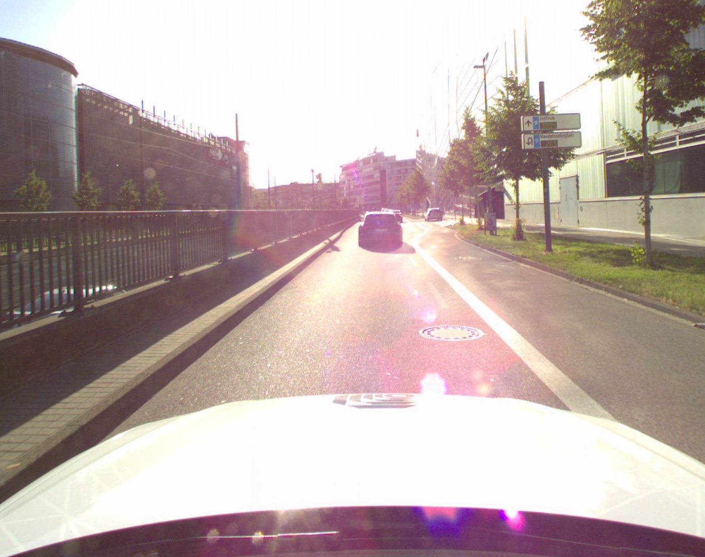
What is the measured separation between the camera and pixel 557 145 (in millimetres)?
14947

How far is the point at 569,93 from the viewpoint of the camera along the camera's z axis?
2602cm

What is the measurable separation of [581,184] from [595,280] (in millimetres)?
18508

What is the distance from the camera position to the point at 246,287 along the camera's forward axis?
899cm

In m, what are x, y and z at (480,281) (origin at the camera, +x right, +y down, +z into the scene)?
(2.65, 0.02, 10.32)

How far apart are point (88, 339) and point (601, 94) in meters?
24.6

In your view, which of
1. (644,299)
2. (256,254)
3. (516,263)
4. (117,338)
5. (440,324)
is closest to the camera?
(117,338)

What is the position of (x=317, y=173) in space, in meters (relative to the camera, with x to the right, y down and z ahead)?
(-1.90, -5.77, 26.95)

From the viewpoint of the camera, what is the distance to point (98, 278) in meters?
5.55

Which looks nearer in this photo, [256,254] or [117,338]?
[117,338]

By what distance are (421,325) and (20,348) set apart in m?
4.32

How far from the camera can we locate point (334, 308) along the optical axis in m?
7.77

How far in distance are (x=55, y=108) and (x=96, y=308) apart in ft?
261

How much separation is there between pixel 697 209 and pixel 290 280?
14.3 meters

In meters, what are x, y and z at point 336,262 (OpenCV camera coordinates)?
(-0.45, -0.50, 14.49)

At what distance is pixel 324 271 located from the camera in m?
12.4

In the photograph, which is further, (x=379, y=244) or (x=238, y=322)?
(x=379, y=244)

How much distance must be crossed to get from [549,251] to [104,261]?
42.3ft

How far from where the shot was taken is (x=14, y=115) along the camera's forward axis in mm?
62939

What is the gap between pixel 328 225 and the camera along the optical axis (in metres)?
30.3

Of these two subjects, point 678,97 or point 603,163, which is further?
point 603,163

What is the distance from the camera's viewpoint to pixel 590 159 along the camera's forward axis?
24.2 metres

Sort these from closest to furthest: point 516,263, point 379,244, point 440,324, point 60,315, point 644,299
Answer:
1. point 60,315
2. point 440,324
3. point 644,299
4. point 516,263
5. point 379,244
